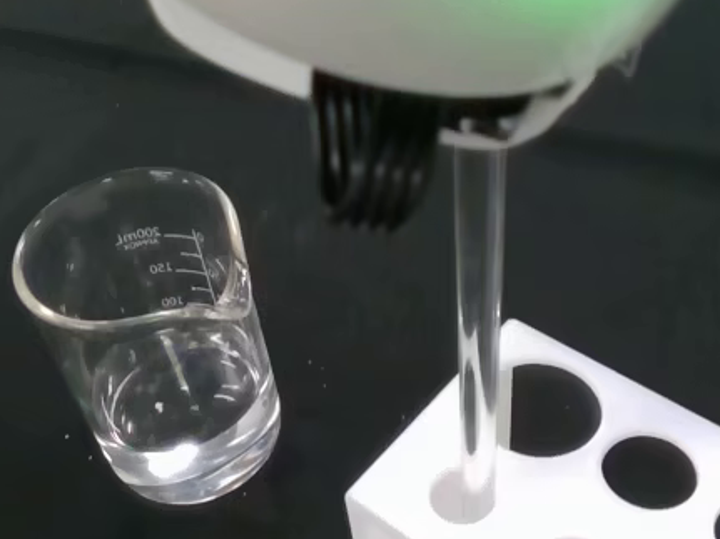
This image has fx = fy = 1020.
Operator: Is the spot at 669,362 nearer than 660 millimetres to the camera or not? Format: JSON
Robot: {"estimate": true}
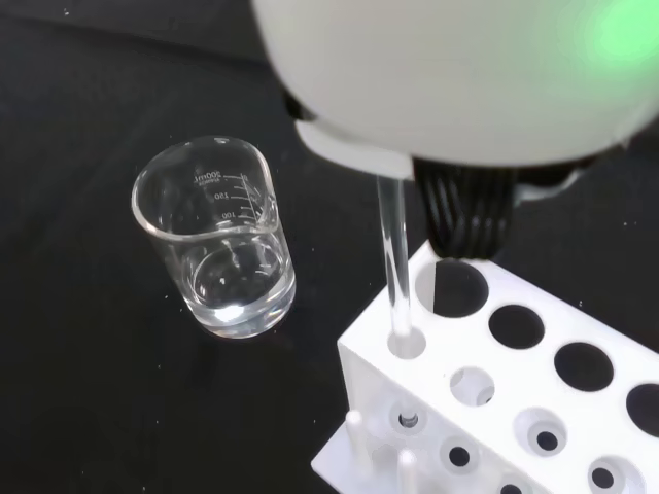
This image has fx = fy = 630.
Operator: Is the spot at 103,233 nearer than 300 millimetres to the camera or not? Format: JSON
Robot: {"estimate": false}
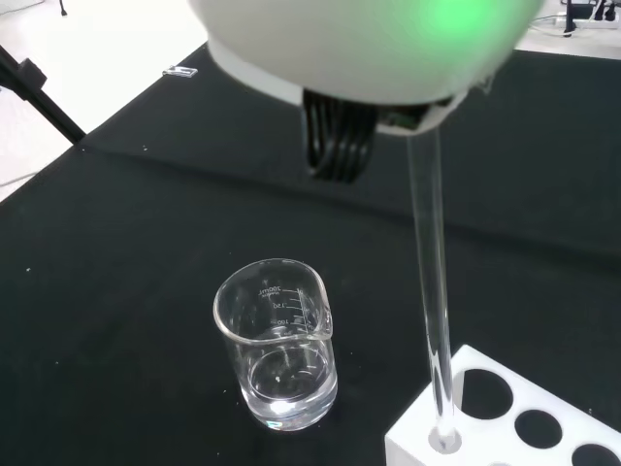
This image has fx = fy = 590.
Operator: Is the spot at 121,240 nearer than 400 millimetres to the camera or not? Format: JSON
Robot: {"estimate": false}
